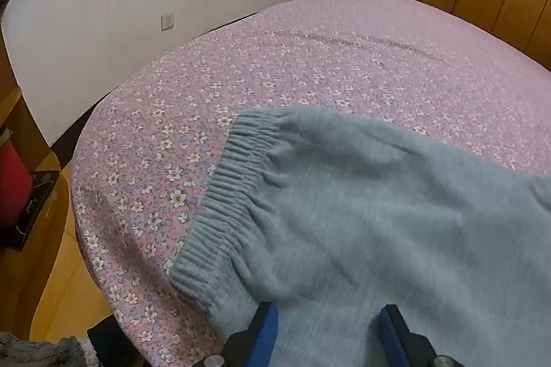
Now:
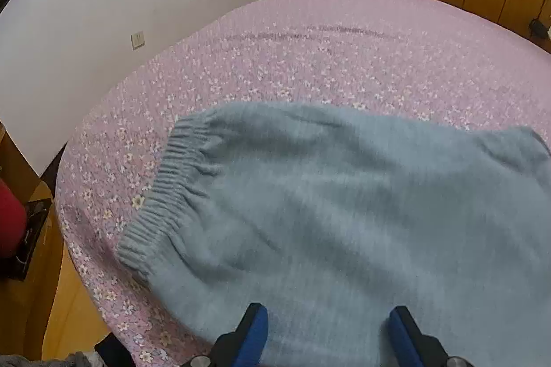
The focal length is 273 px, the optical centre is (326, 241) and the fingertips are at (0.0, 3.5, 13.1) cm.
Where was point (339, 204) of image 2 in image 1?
[415, 238]
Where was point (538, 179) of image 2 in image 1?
out of view
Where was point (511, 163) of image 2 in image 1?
out of view
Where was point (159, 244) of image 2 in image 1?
[221, 268]
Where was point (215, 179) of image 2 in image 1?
[281, 191]
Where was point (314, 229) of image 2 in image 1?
[393, 263]
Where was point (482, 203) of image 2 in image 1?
[530, 248]
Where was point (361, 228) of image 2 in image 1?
[433, 265]
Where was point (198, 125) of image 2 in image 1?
[266, 125]
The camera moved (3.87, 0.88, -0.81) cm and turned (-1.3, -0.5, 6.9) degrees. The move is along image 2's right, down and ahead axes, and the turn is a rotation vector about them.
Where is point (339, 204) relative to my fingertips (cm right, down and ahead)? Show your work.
In image 1: (415, 238)
Lens distortion: small
Corrected for the turn = (415, 238) rotated by (1.3, 0.5, -6.9) degrees = (416, 221)
Parallax in x = 416 - 339 = 77 px
Pixels from centre = 416 - 326 = 90 px
Depth = (focal length * move right - pixels from centre * move ahead) / parallax = (273 * 3.87 - 90 * (-0.81)) / 77 = (1056.51 - (-72.9)) / 77 = 1129.41 / 77 = 14.7 cm
Right of the camera = (x - centre x) * depth / focal length = (339 - 326) * 14.7 / 273 = 0.7 cm
Down from the camera = (y - centre y) * depth / focal length = (204 - 241) * 14.7 / 273 = -2.0 cm
Offset = (right, down, depth) - fingertips = (0.7, -2.0, 14.7) - (0.0, 3.5, 13.1) = (0.7, -5.5, 1.6) cm
Between the fingers? no
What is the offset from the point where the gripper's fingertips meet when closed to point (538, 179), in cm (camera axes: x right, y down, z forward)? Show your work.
In image 1: out of view, so can't triangulate
Depth ≈ 17.6 cm
Right of the camera ≈ 18.0 cm
Down from the camera ≈ -5.2 cm
Offset = (right, down, depth) - fingertips = (18.0, -5.2, 17.6) - (0.0, 3.5, 13.1) = (18.0, -8.7, 4.5) cm
Between the fingers? no
